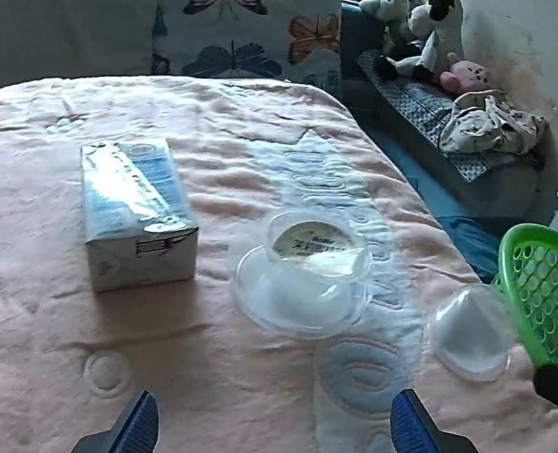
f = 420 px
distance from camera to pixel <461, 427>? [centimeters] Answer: around 20.7 cm
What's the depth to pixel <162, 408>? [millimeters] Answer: around 183 mm
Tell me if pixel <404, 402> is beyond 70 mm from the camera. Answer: yes
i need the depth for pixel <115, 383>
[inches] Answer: around 7.4 in
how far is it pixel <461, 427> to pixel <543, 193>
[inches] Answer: around 40.9 in
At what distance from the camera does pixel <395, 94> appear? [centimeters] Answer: around 123.5 cm
